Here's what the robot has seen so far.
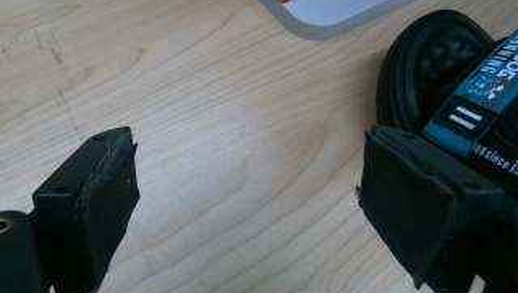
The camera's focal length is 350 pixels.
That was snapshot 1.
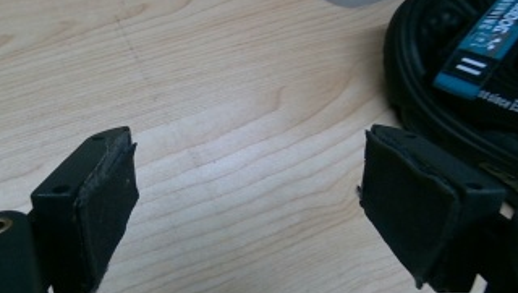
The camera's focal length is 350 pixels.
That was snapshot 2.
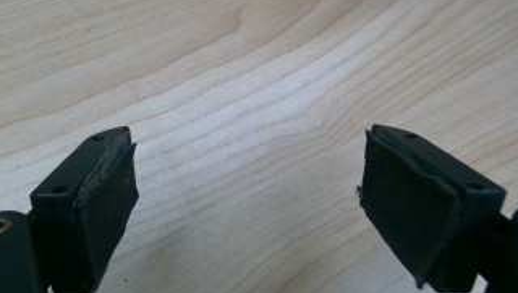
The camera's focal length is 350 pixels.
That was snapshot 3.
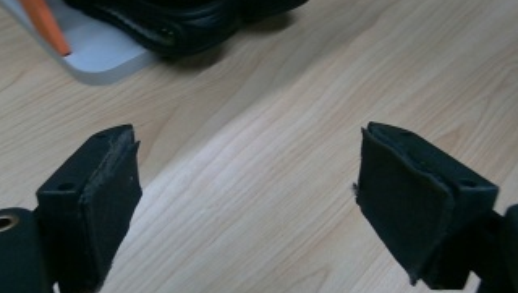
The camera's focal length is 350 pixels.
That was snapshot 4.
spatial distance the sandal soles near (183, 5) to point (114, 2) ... 2.2 in
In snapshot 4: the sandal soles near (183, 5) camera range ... 9.0 in
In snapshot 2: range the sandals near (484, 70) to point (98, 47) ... 8.0 in
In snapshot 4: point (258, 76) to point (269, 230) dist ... 4.7 in
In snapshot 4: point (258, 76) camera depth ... 10.2 in
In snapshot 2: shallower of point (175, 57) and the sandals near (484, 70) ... the sandals near (484, 70)
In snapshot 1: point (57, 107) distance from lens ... 7.3 in
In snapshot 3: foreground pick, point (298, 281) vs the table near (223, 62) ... point (298, 281)
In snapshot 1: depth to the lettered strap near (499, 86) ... 5.8 in
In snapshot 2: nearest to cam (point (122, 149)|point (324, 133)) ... point (122, 149)
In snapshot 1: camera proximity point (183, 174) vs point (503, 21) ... point (183, 174)
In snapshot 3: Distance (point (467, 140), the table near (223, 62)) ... 4.1 in
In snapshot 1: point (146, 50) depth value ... 8.3 in
